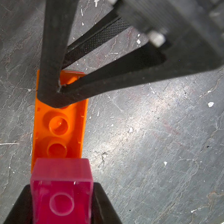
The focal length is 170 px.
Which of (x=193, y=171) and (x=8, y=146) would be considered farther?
(x=193, y=171)

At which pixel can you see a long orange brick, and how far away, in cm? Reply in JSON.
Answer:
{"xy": [59, 127], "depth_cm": 10.3}

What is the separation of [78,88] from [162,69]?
0.126 feet

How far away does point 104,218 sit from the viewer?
0.070 meters

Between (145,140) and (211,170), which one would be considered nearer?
(145,140)

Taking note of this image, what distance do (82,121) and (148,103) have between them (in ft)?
0.517

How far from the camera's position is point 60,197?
0.079m

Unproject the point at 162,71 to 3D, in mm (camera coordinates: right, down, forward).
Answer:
(18, -15, 72)

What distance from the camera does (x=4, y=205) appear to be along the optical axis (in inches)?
9.04

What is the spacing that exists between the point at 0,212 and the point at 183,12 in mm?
316

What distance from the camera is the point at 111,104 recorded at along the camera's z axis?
23.8cm

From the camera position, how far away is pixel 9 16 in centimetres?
17.7

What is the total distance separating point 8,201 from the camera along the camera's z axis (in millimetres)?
230

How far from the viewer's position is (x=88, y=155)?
0.808 ft

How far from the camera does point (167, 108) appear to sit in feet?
0.853

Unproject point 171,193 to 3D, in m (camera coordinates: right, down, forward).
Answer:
(0.082, 0.113, 0.293)

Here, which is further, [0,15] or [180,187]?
[180,187]

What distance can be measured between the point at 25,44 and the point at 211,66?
19.8 centimetres
